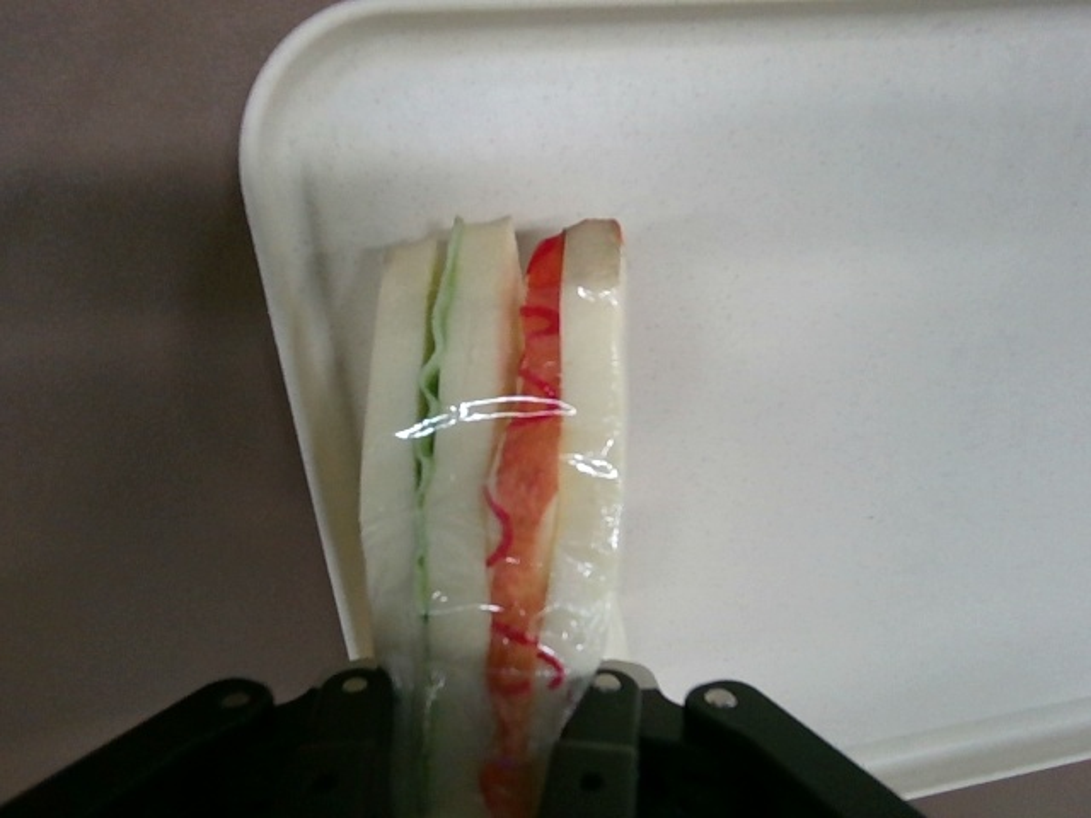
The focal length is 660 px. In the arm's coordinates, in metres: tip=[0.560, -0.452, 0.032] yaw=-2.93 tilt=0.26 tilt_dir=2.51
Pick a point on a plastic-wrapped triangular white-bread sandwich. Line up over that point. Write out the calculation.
Plastic-wrapped triangular white-bread sandwich: at (495, 510)
Going straight down, the gripper lands at: (489, 562)
Offset right in the picture ≈ -0.004 m
Offset up in the picture ≈ 0.054 m
Picture right, in the arm's axes = (cos(yaw), sin(yaw)) = (cos(-2.93), sin(-2.93)) = (-0.978, -0.210)
Picture up, in the arm's axes = (-sin(yaw), cos(yaw)) = (0.210, -0.978)
Move = offset right × picture right + offset up × picture up = -0.004 × (-0.978, -0.210) + 0.054 × (0.210, -0.978) = (0.015, -0.052) m
Target = tip + move = (0.560, -0.452) + (0.015, -0.052) = (0.575, -0.504) m
Length of the move = √(0.015² + (-0.052)²) = 0.054 m
Lined up before the move (within 0.02 m)? 0.054 ≥ 0.02, so no
